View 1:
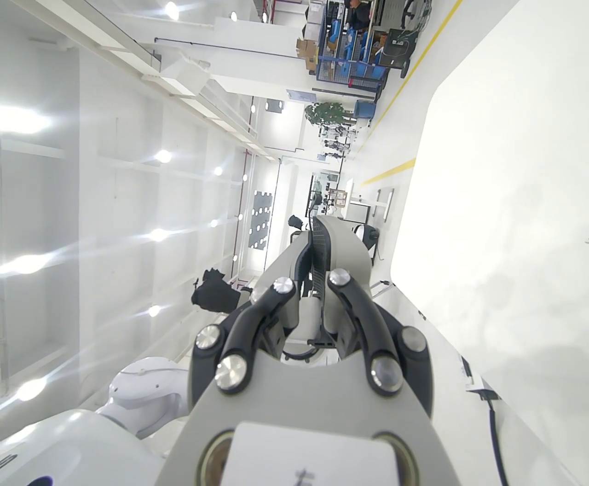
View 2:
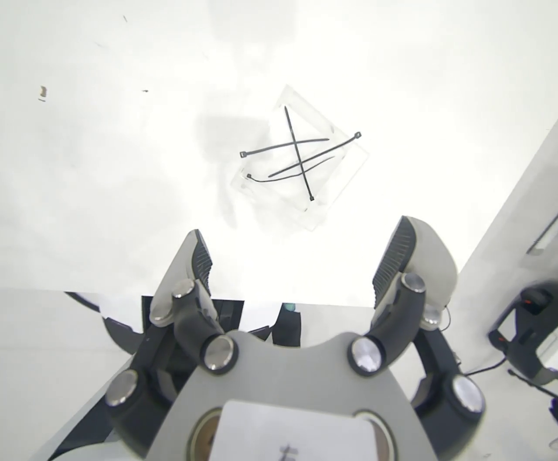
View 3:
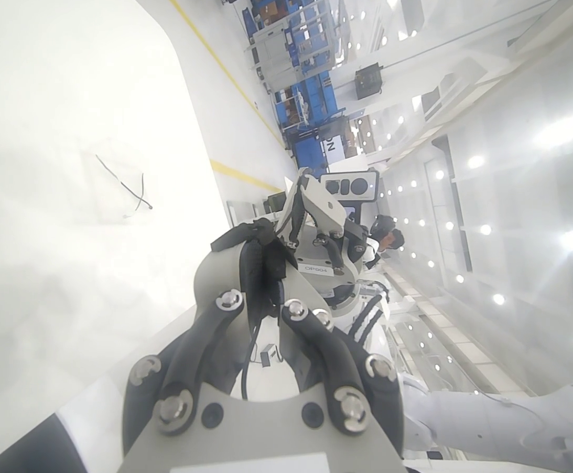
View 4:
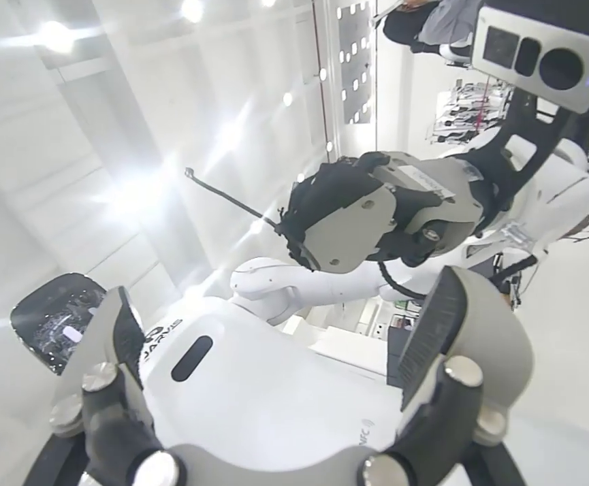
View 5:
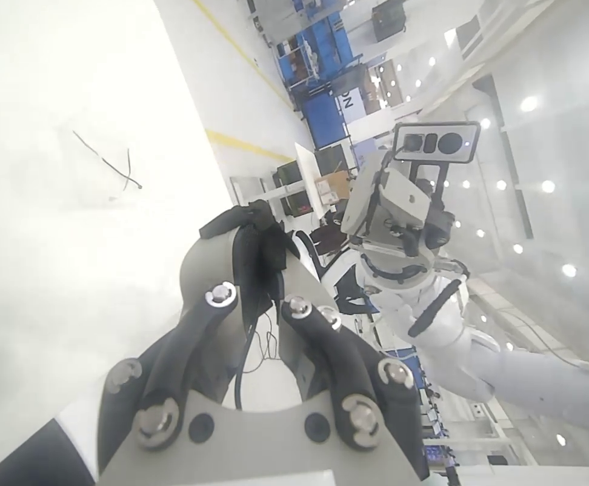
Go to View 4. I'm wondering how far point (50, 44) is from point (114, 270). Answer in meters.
1.91
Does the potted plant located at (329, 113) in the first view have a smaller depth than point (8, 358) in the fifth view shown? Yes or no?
No
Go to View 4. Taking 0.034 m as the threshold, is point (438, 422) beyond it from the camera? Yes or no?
Yes
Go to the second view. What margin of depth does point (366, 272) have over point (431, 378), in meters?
0.23
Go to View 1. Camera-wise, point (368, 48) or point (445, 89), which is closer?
point (445, 89)
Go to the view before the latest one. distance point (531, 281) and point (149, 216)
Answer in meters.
3.60
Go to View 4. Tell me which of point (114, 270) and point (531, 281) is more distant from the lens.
point (114, 270)
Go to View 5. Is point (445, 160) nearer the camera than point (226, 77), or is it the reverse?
point (445, 160)
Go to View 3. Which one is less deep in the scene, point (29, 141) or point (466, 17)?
point (29, 141)
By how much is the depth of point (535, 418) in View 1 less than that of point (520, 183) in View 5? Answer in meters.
5.01
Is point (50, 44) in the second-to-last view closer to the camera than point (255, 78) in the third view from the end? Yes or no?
Yes
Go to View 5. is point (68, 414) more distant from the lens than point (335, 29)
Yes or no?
No
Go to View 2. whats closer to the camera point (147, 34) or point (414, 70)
point (147, 34)
